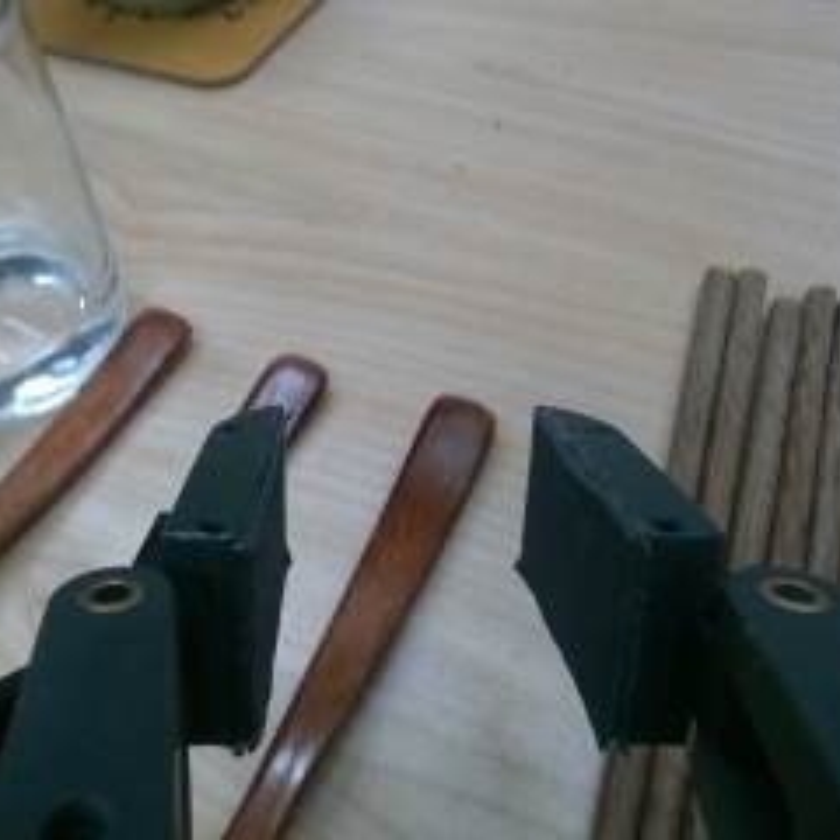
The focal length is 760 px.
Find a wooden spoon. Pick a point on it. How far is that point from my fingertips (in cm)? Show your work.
Where the fingertips would meet: pixel (404, 463), depth: about 11.2 cm
Wooden spoon: pixel (446, 456), depth: about 16.7 cm
Ahead = object depth - fingertip depth = 16.7 - 11.2 = 5.5 cm
Right of the fingertips: about 1.4 cm
Down from the fingertips: about 0.2 cm
Total distance = sqrt(ahead^2 + right^2 + down^2) = sqrt(5.5^2 + 1.4^2 + 0.2^2) = 5.7 cm
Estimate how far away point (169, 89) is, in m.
0.271
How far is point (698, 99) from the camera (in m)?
0.242
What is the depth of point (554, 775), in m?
0.134
